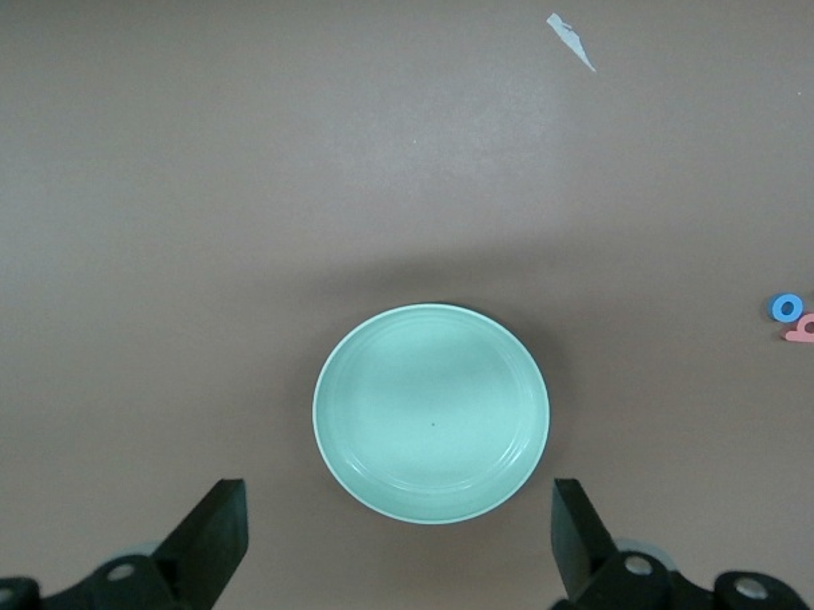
The fingertips would draw even with the green plate near 431,402 after a forward move of 284 mm.
The lateral shift required before the jaws line up with the green plate near 431,402 is 8 mm to the right.
